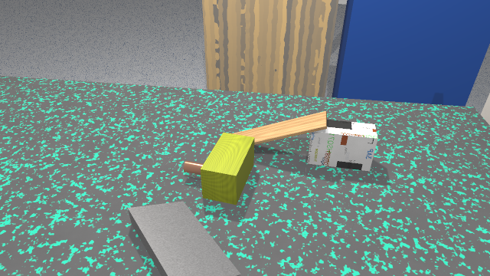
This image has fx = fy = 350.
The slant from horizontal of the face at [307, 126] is 22°.
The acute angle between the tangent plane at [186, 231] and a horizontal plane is 21°.
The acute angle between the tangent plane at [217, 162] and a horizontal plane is 0°.
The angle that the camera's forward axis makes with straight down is 57°.
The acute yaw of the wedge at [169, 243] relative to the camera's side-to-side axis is 55°.
